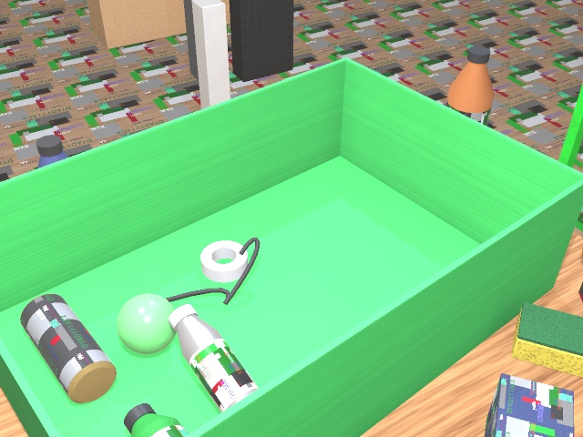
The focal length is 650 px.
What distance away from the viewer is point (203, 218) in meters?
0.930

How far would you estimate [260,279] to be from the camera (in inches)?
32.80

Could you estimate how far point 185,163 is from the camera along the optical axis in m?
0.858

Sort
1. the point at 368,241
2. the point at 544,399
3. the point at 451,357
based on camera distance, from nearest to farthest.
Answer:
the point at 544,399
the point at 451,357
the point at 368,241

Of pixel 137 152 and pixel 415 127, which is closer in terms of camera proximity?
pixel 137 152

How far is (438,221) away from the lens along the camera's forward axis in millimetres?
930

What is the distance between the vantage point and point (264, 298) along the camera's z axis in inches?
31.80

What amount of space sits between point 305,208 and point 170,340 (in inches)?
12.43

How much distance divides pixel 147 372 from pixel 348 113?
19.78 inches

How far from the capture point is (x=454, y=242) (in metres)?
0.894

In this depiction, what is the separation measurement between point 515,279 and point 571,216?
10.1 centimetres

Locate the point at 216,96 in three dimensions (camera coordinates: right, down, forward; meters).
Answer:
(-0.322, -0.522, 2.799)

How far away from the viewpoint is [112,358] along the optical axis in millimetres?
732

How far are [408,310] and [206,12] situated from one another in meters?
2.210

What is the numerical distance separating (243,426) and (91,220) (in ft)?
1.322

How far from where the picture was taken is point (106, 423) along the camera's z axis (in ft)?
2.184

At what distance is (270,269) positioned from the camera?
0.849 m

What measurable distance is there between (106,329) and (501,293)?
1.489ft

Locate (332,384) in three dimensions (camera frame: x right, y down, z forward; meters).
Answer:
(0.036, 0.143, 0.563)

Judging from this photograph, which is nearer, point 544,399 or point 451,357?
point 544,399

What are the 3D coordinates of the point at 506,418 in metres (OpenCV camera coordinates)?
(0.194, 0.181, 0.590)

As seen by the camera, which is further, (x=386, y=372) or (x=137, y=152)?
(x=137, y=152)

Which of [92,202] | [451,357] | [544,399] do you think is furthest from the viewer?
[92,202]
